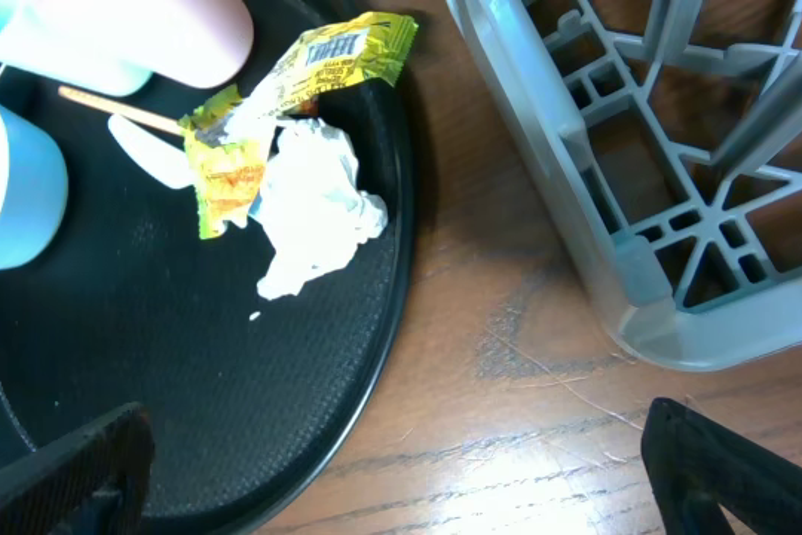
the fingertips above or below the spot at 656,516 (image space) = Above.
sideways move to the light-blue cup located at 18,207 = Left 22.2 centimeters.
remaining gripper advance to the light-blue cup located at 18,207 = 19.2 centimeters.
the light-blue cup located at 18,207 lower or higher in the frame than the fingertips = Higher.
